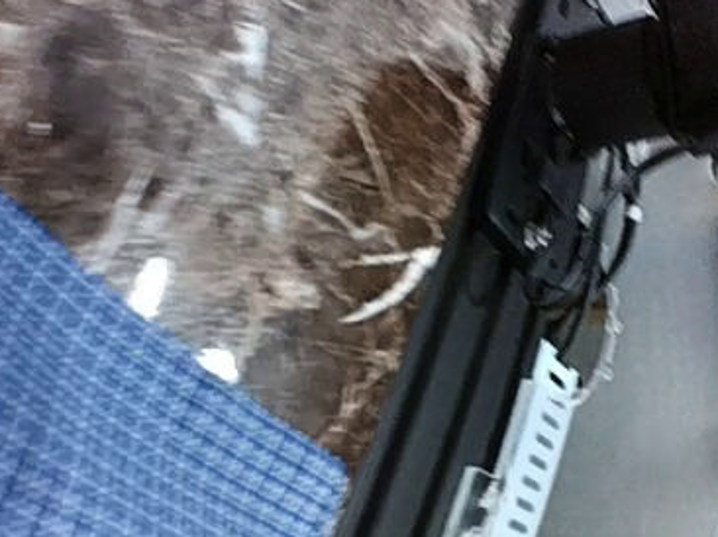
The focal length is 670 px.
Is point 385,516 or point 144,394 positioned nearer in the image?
point 144,394

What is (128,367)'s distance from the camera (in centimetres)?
17.2

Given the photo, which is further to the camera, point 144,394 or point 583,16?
point 583,16

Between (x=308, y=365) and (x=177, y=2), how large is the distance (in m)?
0.125

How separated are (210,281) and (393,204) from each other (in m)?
0.085

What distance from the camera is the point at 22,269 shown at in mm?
152

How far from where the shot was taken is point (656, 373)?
0.417m

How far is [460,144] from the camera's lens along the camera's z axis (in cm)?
28.6

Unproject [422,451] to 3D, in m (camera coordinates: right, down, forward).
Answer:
(0.025, 0.072, 0.257)

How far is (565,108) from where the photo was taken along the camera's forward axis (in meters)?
0.308

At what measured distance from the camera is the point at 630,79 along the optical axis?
0.282m

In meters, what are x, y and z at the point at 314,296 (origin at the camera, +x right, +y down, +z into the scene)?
(-0.015, 0.010, 0.226)

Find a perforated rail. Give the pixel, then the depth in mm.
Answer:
[520,459], 299 mm

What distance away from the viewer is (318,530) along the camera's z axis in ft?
0.707

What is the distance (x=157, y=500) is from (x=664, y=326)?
1.215ft

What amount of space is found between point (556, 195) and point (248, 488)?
20.0 centimetres

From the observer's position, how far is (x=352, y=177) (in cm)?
24.1
